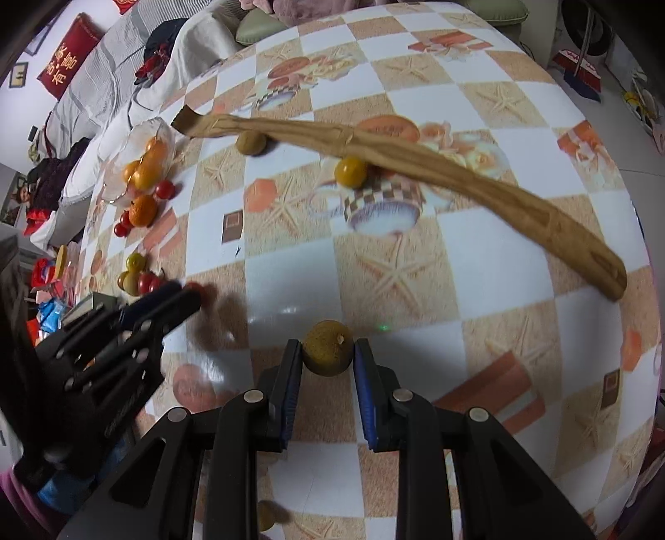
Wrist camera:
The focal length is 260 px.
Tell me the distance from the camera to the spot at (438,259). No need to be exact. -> Estimated at 136 millimetres.
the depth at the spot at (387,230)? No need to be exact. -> About 149 millimetres from the camera.
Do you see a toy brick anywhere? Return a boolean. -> false
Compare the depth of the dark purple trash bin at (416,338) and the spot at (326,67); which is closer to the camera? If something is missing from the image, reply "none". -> none
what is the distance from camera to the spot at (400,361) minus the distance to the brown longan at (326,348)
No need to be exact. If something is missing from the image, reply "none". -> Around 23 millimetres deeper.
